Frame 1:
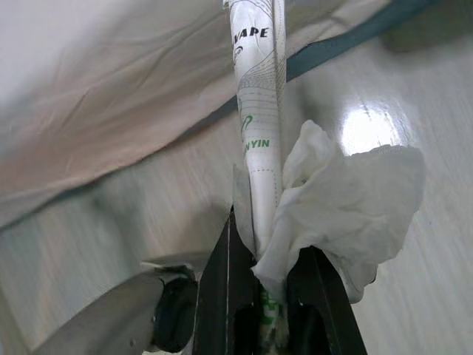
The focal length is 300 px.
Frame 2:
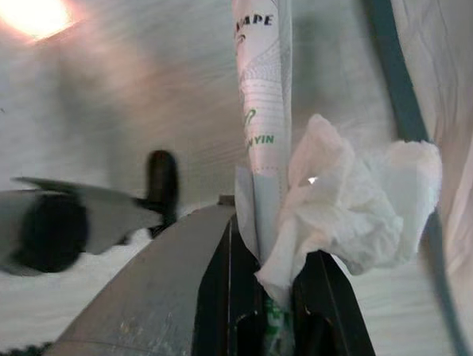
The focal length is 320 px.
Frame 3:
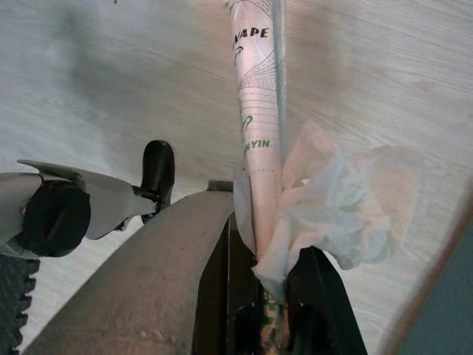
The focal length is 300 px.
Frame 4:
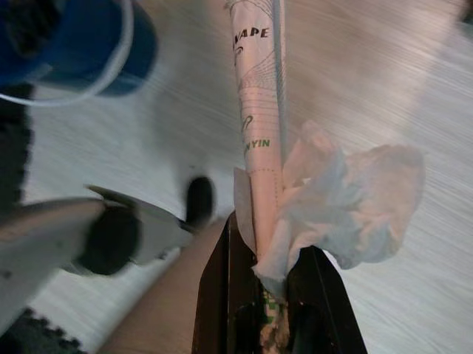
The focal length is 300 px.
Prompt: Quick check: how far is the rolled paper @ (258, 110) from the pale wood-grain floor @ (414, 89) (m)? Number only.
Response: 0.577

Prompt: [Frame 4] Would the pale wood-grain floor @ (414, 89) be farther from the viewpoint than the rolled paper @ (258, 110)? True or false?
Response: True

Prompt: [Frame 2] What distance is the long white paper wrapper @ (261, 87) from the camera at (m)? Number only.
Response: 0.105

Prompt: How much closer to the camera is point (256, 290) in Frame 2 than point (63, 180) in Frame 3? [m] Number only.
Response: 0.266

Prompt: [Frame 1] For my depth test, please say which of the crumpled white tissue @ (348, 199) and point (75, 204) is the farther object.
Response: point (75, 204)

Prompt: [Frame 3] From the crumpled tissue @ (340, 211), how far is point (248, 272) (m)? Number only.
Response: 0.030

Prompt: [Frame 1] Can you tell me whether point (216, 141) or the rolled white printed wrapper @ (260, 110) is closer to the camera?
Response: rolled white printed wrapper @ (260, 110)

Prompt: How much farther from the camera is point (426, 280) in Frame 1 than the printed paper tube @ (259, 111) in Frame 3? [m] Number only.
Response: 0.475

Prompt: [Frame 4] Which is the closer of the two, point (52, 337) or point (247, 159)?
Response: point (247, 159)

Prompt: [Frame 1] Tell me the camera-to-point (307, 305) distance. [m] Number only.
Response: 0.064

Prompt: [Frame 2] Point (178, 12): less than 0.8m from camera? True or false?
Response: True

